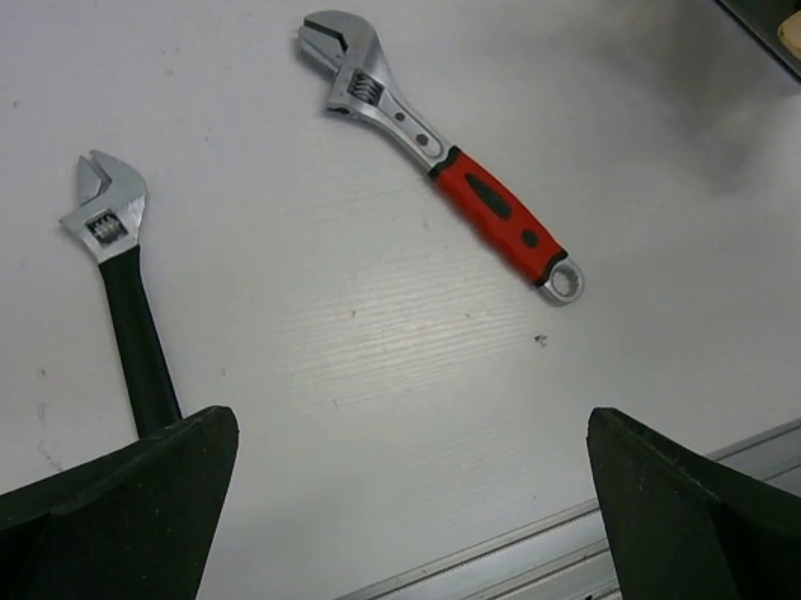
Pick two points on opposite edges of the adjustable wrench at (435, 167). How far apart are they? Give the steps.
True span ≈ 24.0 cm
Edge pixels: (306, 17), (549, 299)
Span in the image = √((549 − 306)² + (299 − 17)²) = 372 px
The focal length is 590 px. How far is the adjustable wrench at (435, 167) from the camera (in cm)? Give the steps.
Distance from the camera = focal length × true span / span in the image = 590 × 24.0 / 372 = 38.1 cm
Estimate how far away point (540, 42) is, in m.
0.430
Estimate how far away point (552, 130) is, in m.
0.424
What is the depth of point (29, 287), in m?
0.314
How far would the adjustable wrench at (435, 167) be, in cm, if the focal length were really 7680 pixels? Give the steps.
Distance from the camera = focal length × true span / span in the image = 7680 × 24.0 / 372 = 495.5 cm
